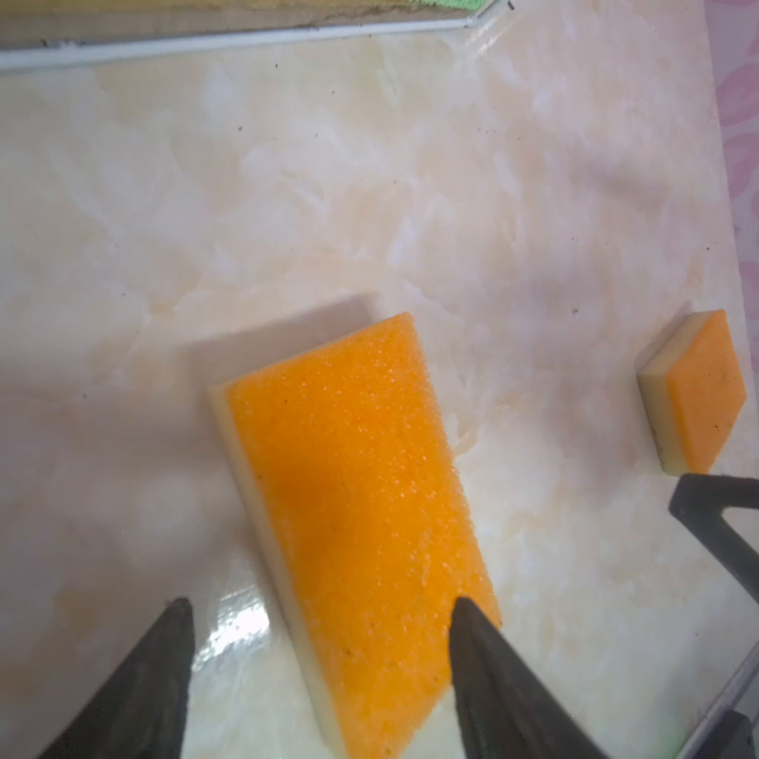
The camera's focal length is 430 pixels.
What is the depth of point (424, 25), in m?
0.189
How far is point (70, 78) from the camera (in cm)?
11.3
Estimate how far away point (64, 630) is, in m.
0.103
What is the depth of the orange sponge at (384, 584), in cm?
13.1
